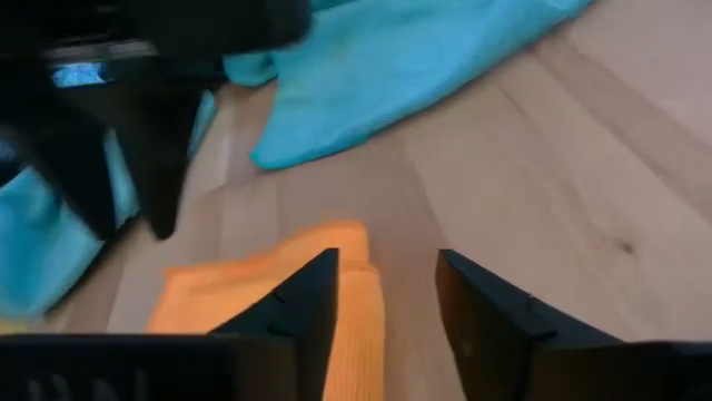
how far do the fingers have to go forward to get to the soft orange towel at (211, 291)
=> 87 millimeters
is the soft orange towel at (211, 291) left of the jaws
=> yes
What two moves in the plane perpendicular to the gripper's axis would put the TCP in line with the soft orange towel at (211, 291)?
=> 99 millimeters left; 67 millimeters down
